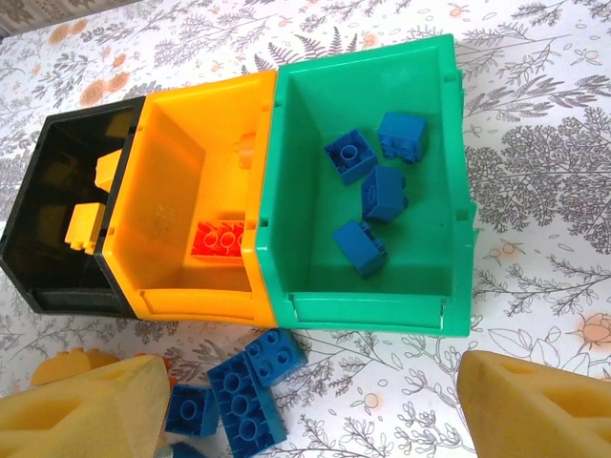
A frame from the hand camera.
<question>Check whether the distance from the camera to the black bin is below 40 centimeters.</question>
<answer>Yes</answer>
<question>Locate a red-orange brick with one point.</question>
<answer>x=220, y=239</answer>
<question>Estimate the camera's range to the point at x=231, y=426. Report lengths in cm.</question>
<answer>25.0 centimeters</answer>
